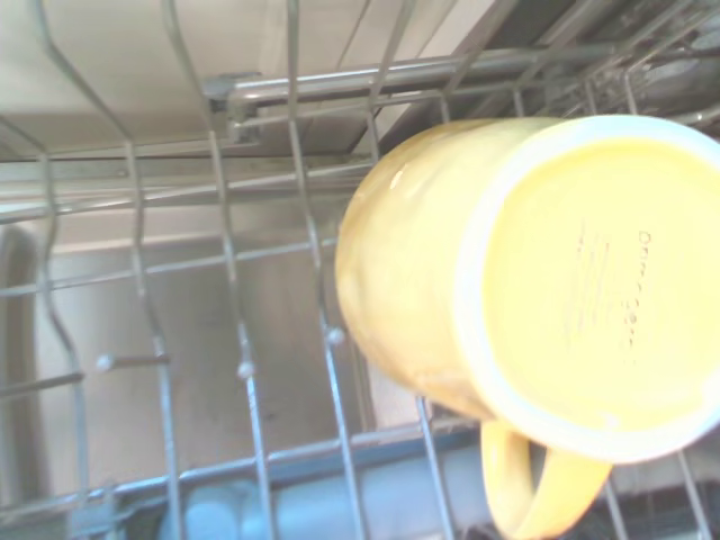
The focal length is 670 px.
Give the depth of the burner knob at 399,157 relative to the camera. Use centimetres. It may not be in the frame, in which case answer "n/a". n/a
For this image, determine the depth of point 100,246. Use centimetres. 50.3 centimetres
